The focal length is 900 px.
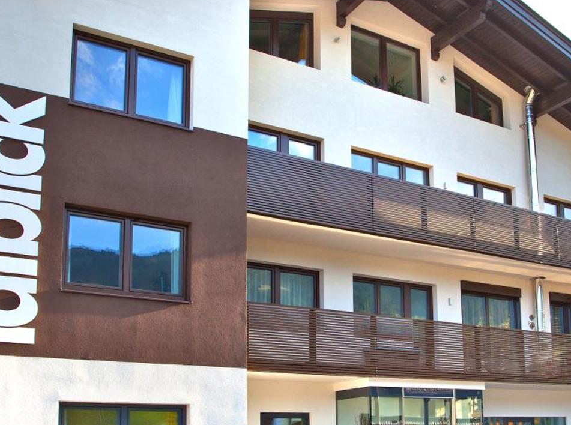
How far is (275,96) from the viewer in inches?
693

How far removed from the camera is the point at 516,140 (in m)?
21.6

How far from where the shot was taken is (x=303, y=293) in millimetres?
17606

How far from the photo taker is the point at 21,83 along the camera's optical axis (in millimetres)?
13338

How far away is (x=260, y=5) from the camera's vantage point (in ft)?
60.2

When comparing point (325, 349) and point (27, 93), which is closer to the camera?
point (27, 93)

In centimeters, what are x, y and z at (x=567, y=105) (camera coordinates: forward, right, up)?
(2217, 709, 269)

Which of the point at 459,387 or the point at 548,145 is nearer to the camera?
the point at 459,387

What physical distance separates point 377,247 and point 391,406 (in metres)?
3.27

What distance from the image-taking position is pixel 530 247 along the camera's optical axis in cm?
1956

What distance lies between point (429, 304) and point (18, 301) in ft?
31.6

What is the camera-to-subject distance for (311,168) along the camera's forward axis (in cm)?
1637

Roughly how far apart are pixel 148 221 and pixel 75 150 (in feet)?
4.93

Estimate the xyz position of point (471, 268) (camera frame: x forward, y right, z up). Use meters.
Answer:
(20.13, 4.21, -1.27)

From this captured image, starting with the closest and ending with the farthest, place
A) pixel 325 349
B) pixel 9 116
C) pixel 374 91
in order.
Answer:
pixel 9 116, pixel 325 349, pixel 374 91

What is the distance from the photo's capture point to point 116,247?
13.7m

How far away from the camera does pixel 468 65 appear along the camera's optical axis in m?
21.5

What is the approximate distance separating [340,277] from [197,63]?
211 inches

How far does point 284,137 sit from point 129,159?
14.4 feet

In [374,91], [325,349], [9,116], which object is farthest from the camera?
[374,91]

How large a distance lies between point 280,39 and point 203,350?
7.29 meters

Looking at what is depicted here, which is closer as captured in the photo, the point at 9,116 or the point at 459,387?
the point at 9,116

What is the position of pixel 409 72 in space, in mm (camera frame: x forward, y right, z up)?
(20353, 2808, 3164)
